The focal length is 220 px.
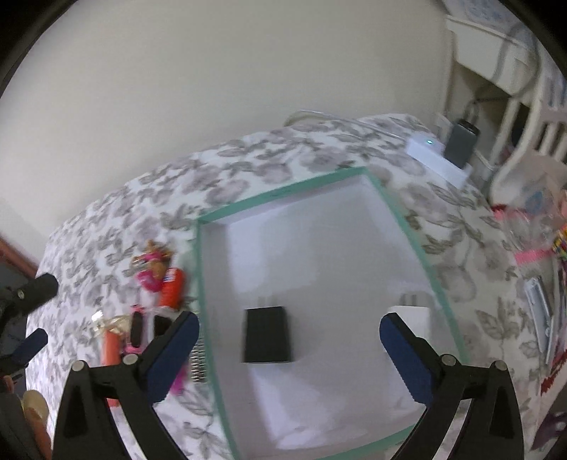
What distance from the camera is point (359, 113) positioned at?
1.296ft

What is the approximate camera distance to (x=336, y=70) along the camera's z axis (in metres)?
0.313

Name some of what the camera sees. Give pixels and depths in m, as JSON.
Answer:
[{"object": "white wall charger", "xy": [411, 314], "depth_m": 0.164}, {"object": "black wall charger", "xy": [268, 334], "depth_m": 0.178}]

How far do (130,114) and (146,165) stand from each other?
5.65 inches

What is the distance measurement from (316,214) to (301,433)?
24.5 centimetres

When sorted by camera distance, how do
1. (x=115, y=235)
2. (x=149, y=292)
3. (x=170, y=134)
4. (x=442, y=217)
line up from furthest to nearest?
(x=170, y=134) > (x=115, y=235) > (x=149, y=292) > (x=442, y=217)

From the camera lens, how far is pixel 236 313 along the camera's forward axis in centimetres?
22.0

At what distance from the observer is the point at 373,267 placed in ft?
0.715

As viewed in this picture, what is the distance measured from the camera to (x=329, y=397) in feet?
0.538

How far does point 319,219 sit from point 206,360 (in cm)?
19.9

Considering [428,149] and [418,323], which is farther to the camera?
[428,149]

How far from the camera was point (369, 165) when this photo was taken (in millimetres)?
295

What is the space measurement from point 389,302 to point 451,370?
0.149 m

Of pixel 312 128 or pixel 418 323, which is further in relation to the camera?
pixel 312 128

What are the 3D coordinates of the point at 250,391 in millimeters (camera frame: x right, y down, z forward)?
(-37, 140, 177)

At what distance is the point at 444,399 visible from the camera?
42mm

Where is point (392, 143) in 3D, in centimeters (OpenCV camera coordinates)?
(18.3, -18.5, 31.7)

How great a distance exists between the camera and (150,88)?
28.2 centimetres
